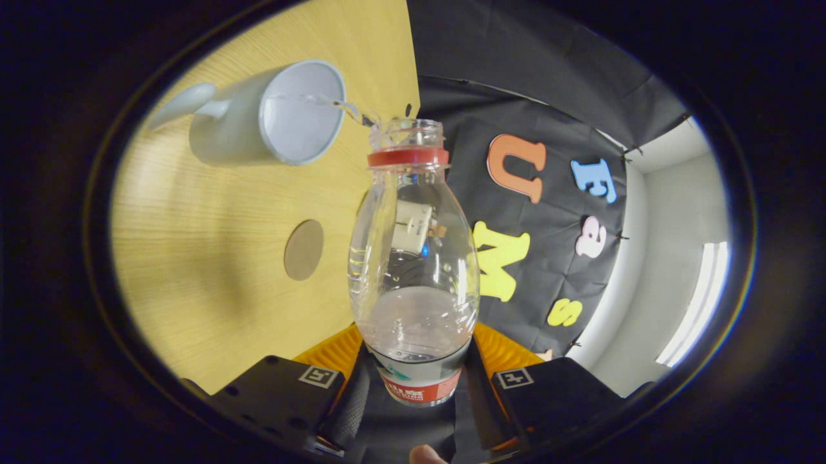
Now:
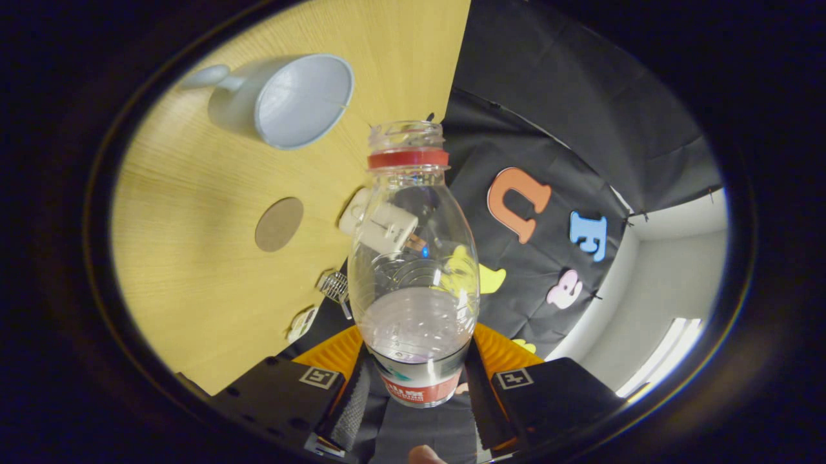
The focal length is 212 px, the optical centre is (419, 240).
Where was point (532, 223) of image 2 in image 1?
[537, 181]
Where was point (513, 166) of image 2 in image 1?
[502, 133]
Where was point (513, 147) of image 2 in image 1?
[496, 115]
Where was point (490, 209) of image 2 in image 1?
[494, 179]
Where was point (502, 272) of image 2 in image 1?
[525, 236]
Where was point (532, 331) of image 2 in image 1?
[572, 287]
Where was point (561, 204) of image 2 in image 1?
[559, 157]
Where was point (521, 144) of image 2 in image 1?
[500, 110]
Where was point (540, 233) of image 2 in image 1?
[549, 189]
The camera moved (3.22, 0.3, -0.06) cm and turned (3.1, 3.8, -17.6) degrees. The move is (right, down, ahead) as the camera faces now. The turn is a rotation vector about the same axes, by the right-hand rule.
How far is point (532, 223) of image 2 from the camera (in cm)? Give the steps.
Match in image 1: (537, 181)
Lens distortion: too large to triangulate
Estimated depth ≈ 87.6 cm
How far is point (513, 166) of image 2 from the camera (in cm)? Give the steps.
Match in image 1: (502, 133)
Lens distortion: too large to triangulate
Estimated depth ≈ 84.1 cm
